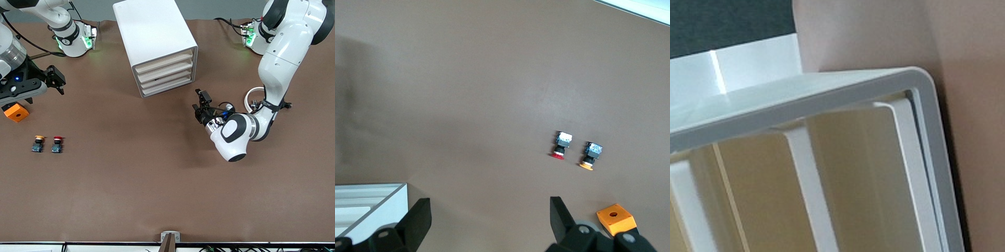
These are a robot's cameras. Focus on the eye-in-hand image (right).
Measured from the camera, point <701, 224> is 10.1 in away.
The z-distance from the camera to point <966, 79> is 10.2 in.
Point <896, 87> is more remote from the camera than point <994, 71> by 1.9 in.
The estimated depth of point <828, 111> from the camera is 10.6 in.
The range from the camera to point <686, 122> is 10.9 in.
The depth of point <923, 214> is 11.9 in.
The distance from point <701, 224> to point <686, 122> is 2.3 in.
